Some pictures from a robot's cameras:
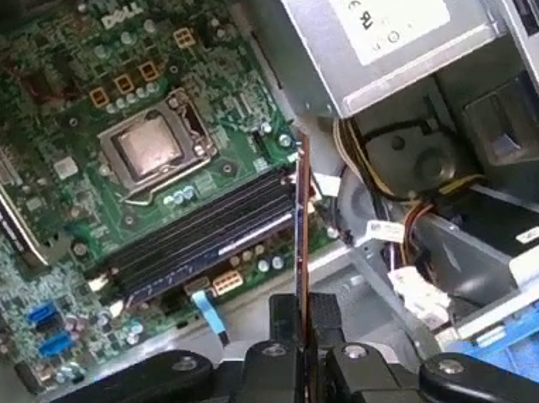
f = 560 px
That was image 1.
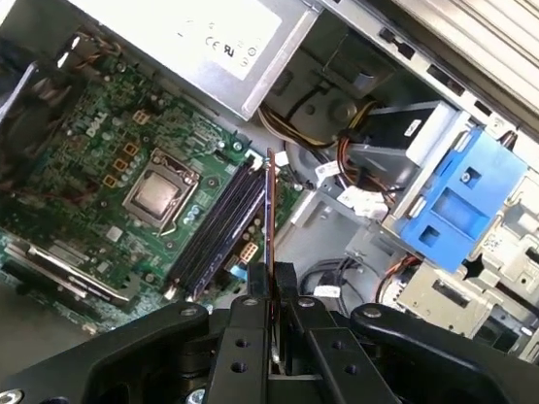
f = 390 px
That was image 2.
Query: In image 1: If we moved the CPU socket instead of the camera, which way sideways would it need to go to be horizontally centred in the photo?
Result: right
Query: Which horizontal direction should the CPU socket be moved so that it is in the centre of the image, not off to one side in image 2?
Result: right
